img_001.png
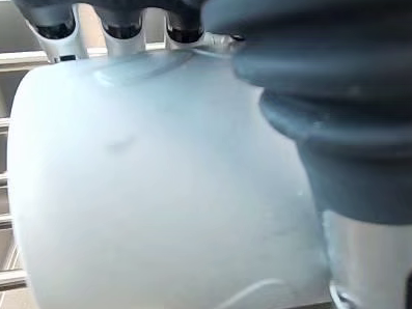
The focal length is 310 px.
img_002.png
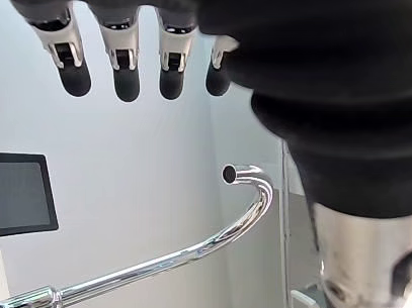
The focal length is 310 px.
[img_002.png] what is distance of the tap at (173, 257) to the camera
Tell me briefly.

It's about 0.390 m away.

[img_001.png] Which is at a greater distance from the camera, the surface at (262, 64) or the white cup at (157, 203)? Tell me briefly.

The white cup at (157, 203) is the more distant one.

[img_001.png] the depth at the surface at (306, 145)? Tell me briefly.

The depth is 0.066 m.

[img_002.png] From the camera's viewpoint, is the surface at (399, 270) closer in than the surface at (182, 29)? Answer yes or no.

yes

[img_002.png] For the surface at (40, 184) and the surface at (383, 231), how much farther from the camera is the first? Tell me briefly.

My estimate is 1.227 m.

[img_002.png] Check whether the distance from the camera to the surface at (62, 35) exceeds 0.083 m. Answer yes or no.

yes

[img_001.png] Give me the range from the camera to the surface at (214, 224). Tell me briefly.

Maybe 0.088 m.

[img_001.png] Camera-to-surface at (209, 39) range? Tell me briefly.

It's roughly 0.099 m from the lens.

